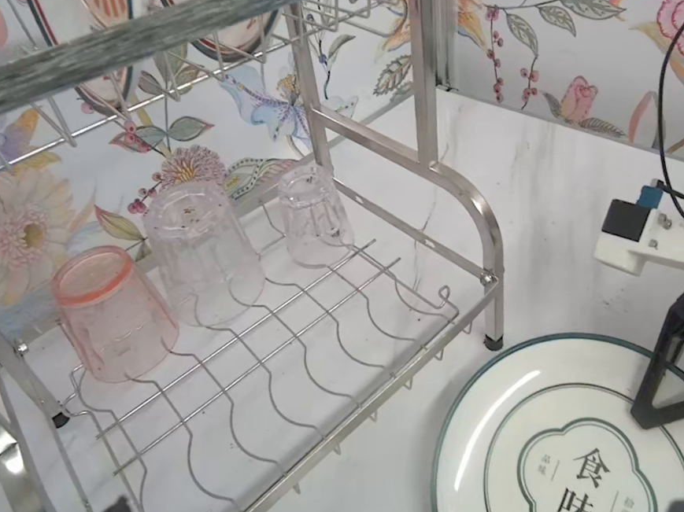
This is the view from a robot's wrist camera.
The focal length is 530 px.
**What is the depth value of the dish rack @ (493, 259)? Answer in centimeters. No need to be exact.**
41 cm

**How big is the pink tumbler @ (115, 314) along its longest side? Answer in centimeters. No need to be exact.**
10 cm

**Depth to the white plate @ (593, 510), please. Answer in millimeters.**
362 mm

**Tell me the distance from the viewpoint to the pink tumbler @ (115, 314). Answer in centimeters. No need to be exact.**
39 cm

